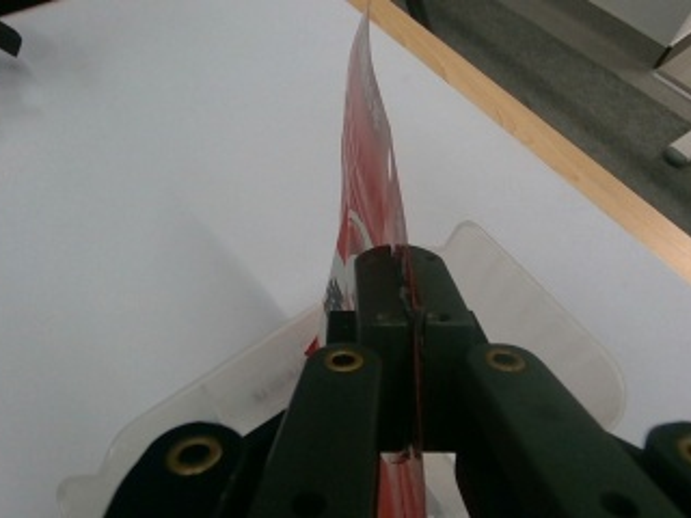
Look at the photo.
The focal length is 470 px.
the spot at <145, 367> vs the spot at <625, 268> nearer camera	The spot at <145, 367>
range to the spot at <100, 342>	32.1 centimetres
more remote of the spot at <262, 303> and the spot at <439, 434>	The spot at <262, 303>
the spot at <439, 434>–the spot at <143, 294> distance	30.5 centimetres
